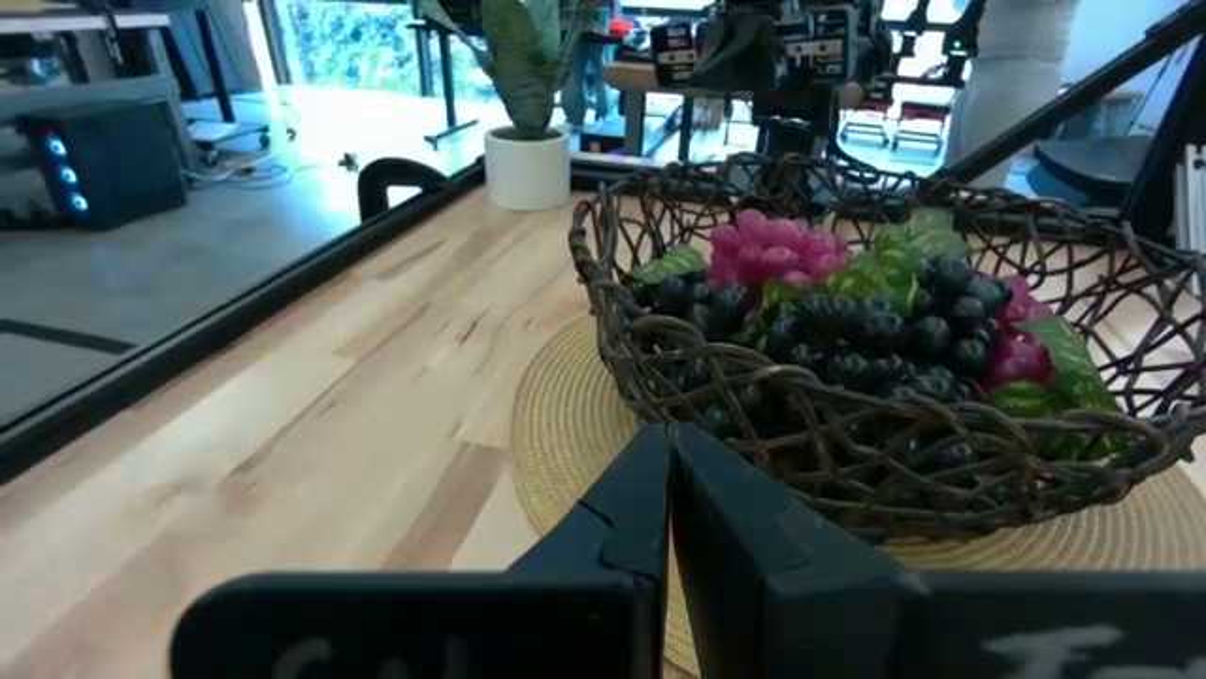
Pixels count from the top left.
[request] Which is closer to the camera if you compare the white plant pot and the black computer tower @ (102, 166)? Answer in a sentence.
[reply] It looks like the white plant pot is nearer.
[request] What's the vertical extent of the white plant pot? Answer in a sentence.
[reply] It's 2.9in tall.
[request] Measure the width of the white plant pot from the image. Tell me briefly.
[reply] Approximately 3.5in.
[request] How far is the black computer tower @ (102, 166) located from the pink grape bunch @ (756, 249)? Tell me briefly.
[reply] About 138.6in.
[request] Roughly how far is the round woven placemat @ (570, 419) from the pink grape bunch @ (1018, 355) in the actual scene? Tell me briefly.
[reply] ~9.0in
